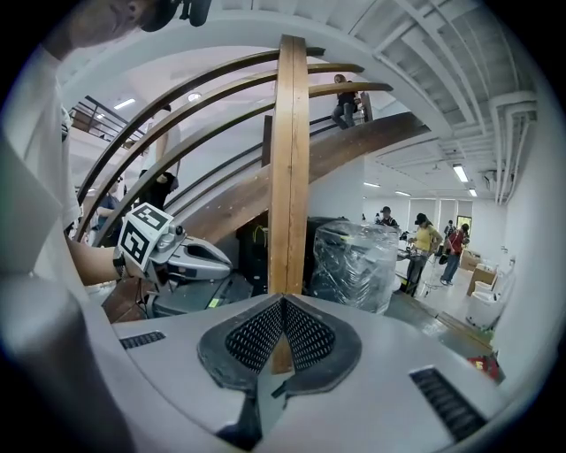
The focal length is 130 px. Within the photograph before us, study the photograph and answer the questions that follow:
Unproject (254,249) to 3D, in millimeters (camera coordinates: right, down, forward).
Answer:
(-259, 192, 1143)

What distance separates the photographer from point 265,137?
1.792m

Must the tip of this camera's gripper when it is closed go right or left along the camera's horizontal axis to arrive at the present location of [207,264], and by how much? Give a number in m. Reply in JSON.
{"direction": "left", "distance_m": 0.119}

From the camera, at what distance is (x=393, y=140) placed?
0.785 metres

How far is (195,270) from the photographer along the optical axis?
0.188m

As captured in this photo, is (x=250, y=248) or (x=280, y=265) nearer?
(x=280, y=265)

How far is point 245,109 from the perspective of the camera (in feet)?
1.560

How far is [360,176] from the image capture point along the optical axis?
2.263m

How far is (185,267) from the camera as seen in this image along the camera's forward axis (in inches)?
7.12

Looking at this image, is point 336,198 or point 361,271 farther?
point 336,198

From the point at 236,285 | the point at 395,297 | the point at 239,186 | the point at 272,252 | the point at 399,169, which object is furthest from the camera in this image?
the point at 399,169

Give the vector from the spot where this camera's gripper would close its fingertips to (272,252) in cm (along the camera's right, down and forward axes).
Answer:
(-3.9, 5.0, 44.3)

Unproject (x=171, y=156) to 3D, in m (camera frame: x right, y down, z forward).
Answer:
(-0.495, -0.316, 0.441)

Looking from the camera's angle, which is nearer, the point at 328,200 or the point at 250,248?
the point at 250,248

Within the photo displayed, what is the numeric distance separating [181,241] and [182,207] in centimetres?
194.7

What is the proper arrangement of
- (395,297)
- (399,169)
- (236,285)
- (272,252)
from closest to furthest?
(272,252), (236,285), (395,297), (399,169)

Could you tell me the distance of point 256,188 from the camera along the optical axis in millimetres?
641

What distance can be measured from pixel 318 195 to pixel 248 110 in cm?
173.2

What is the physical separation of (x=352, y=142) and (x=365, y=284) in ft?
3.220

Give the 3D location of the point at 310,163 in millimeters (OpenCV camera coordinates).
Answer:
(147, -352, 676)

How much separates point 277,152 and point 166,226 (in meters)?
0.461

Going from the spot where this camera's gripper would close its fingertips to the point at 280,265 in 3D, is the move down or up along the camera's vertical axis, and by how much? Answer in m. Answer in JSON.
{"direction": "down", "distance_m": 0.111}

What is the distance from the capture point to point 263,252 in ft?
3.763

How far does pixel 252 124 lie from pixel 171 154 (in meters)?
1.788

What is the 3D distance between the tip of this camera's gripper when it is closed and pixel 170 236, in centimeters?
21.0

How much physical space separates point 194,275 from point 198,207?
6.260ft

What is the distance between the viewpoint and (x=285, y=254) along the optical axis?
22.13 inches
